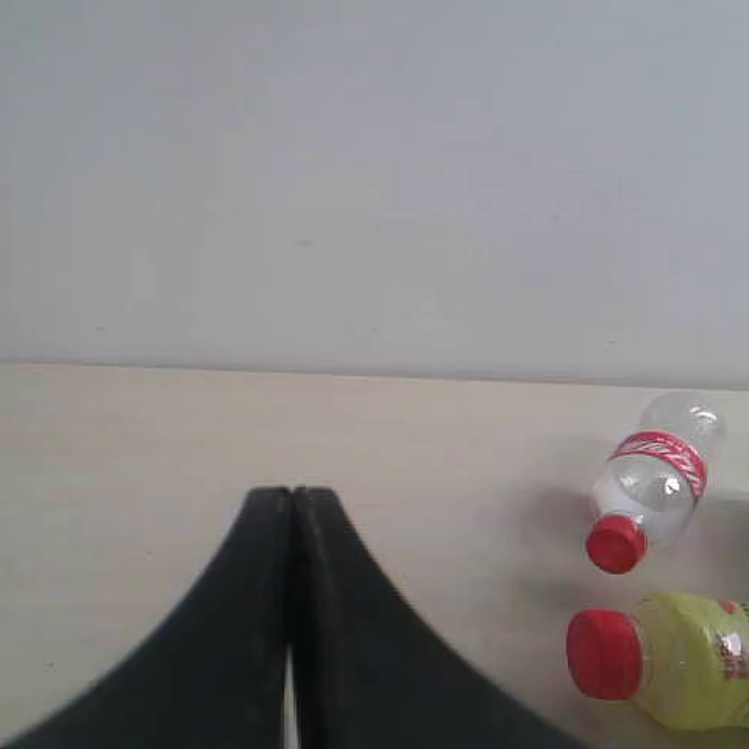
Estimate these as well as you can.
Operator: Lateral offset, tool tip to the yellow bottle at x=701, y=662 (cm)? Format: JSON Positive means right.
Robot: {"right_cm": 18.4}
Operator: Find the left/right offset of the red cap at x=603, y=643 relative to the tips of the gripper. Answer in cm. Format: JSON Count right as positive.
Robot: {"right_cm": 14.8}
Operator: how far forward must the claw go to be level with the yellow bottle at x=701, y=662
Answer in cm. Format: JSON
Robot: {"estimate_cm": 17.7}
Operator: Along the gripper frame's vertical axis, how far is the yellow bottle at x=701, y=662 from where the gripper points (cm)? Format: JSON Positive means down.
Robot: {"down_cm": 18.8}
